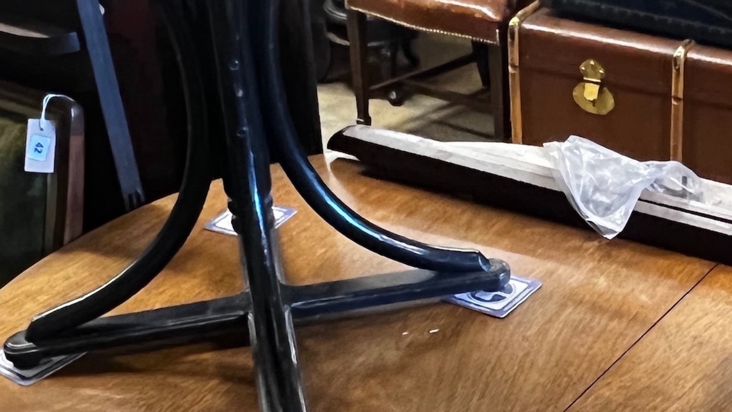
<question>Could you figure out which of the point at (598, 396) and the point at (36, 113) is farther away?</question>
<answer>the point at (36, 113)</answer>
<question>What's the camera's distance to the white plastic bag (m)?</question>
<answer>2.18 meters</answer>
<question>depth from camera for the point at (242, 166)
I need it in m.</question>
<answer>1.84 meters</answer>
